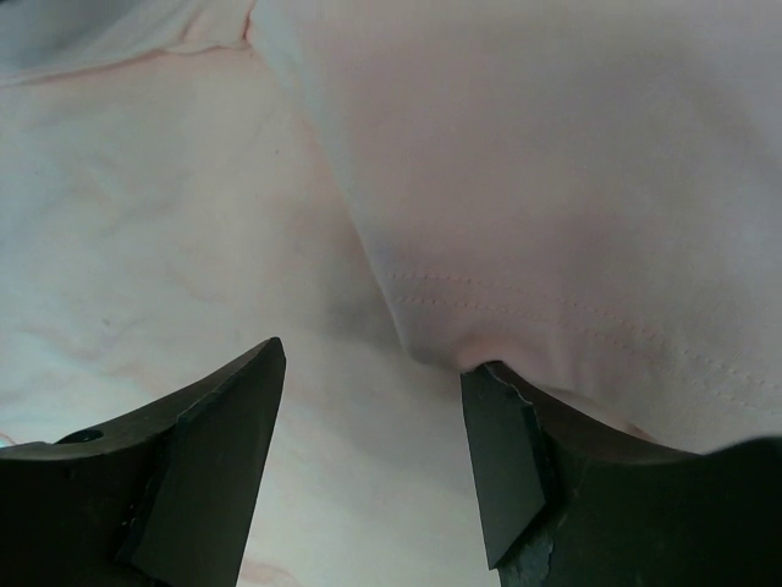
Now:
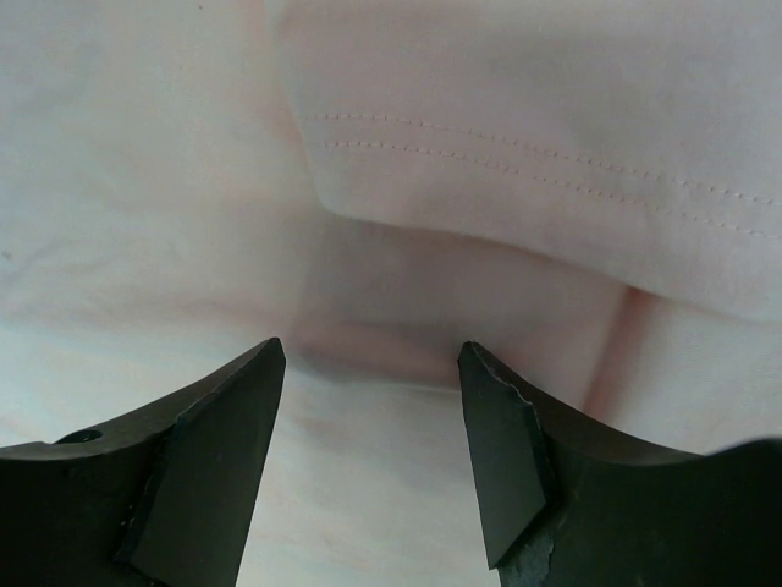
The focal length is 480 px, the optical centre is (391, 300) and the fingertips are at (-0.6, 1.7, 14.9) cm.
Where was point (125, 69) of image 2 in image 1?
[210, 192]
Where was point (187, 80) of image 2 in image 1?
[261, 206]
